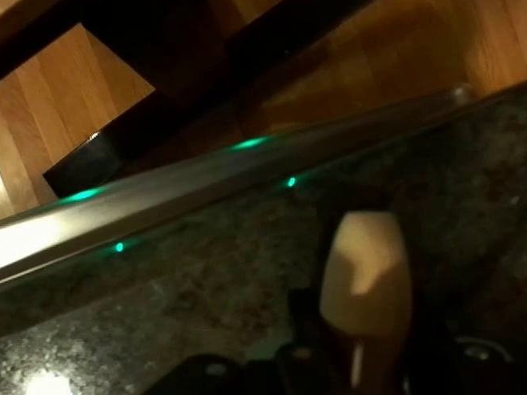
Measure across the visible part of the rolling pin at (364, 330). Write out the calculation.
Physical size ≈ 1.9 cm
Endpoints: (332, 330), (409, 330)
Size in pixels = 409 − 332 = 77 px
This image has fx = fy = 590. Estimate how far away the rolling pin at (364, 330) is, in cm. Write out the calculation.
Distance from the camera = focal length × physical size ÷ size in pixels = 590 × 1.9 ÷ 77 = 14.6 cm
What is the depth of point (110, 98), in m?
1.099
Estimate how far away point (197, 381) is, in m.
0.116
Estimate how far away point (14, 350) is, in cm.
19.6
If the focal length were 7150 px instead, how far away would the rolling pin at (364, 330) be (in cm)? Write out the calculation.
Distance from the camera = focal length × physical size ÷ size in pixels = 7150 × 1.9 ÷ 77 = 176.4 cm
